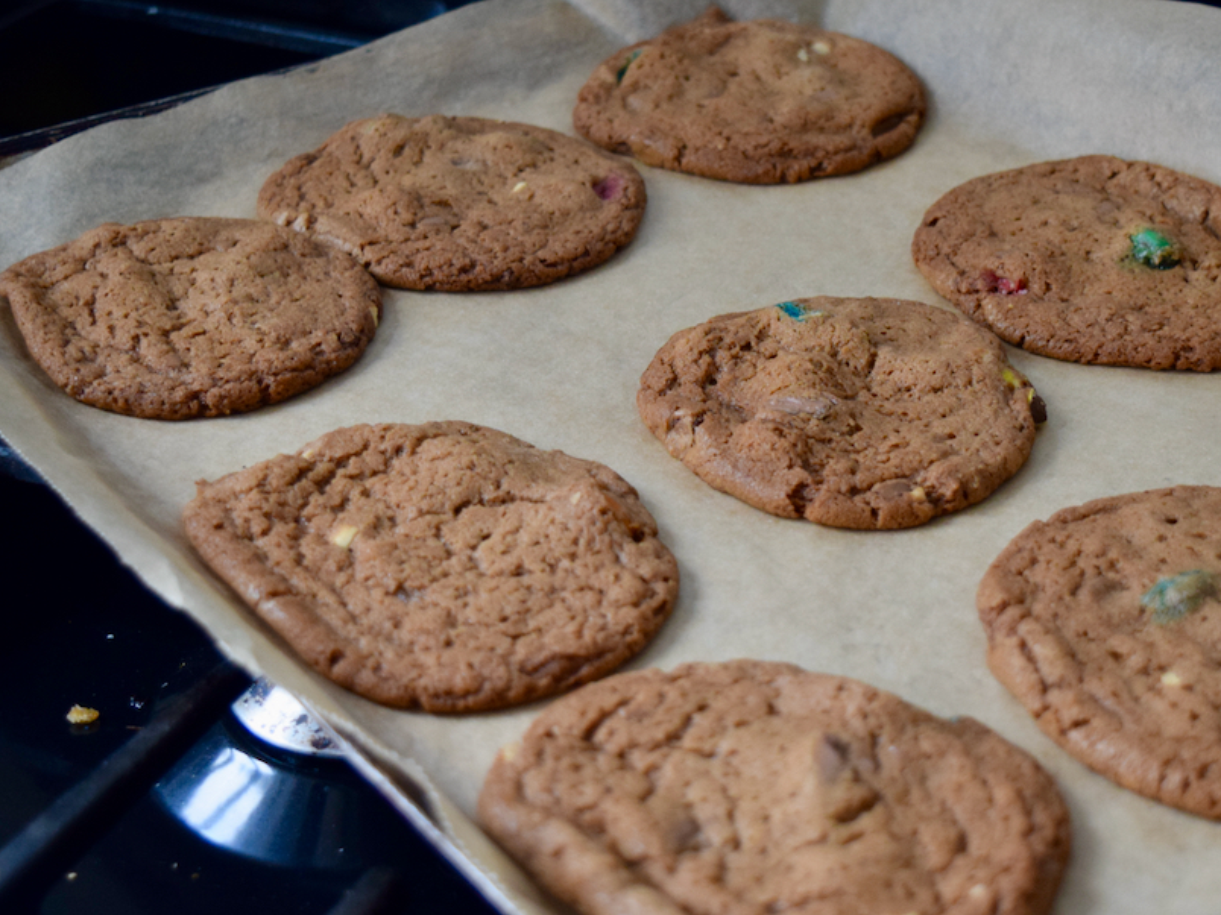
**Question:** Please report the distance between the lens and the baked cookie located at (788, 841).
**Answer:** about 35.1 centimetres

